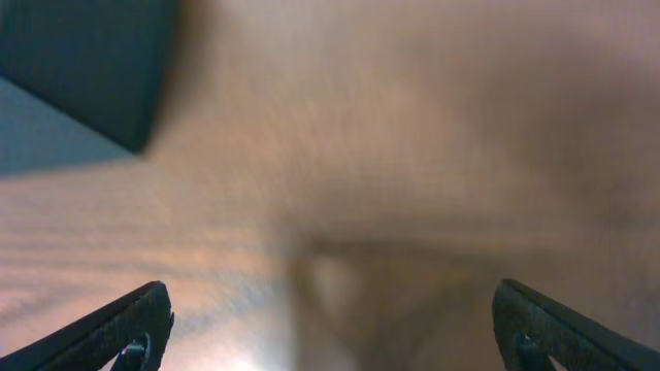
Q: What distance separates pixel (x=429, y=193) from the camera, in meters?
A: About 0.138 m.
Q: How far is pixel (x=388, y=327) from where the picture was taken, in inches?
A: About 4.9 in.
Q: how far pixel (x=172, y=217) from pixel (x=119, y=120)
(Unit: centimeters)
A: About 5.9 cm.
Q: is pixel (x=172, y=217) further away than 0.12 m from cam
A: Yes.
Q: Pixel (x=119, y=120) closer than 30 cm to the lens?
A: Yes.
